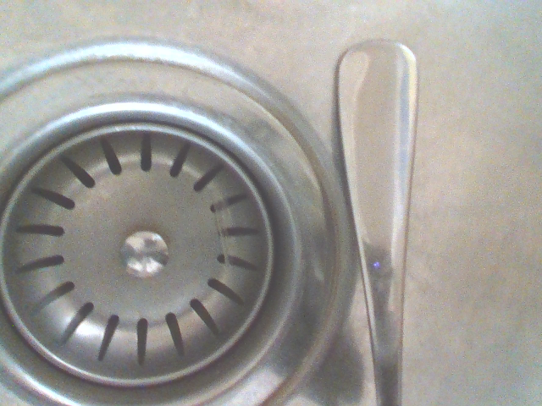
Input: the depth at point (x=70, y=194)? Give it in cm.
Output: 17.3
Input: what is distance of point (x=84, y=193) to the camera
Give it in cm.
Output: 17.3
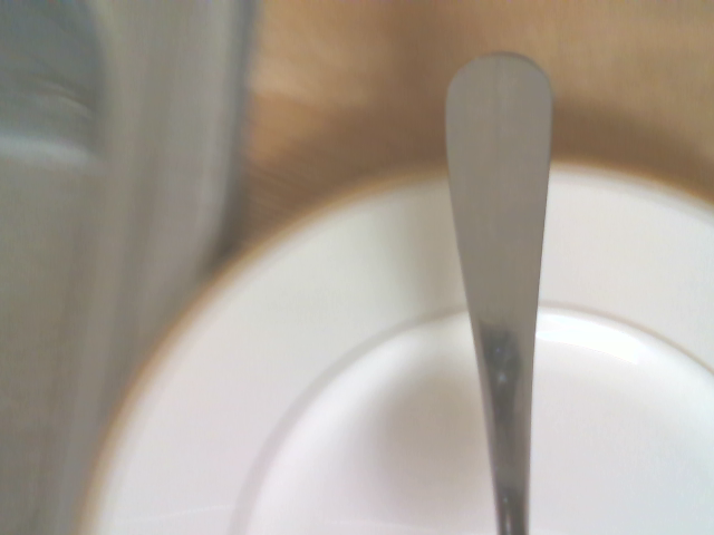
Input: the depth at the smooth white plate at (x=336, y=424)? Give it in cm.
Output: 18.5
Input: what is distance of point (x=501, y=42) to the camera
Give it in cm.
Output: 18.9
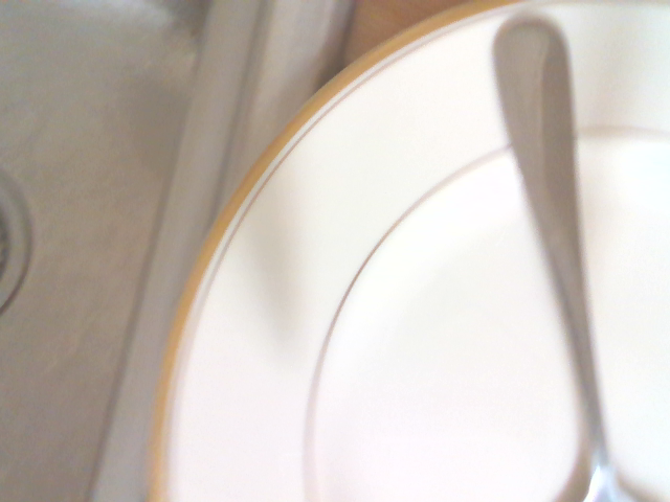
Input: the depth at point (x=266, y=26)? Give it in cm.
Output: 18.0
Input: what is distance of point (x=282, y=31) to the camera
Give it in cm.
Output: 18.0
